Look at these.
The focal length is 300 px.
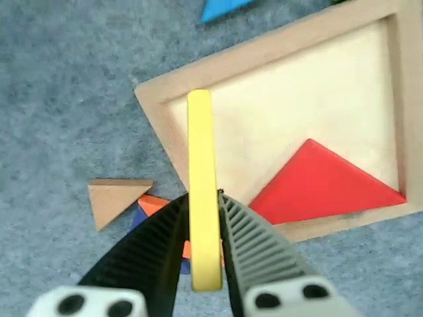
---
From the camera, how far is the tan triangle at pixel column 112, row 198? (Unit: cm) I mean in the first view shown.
16.6 cm.
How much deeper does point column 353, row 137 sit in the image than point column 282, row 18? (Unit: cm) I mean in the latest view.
2.6 cm.
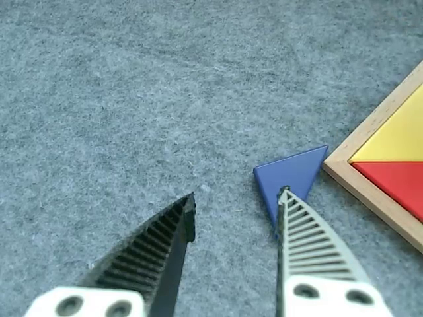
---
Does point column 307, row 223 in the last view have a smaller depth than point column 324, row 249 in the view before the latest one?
Yes.
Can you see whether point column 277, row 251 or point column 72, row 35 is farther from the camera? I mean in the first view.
Point column 72, row 35.
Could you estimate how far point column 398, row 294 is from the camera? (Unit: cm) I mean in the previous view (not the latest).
22.5 cm.
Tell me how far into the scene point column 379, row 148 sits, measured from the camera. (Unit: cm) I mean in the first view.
15.5 cm.
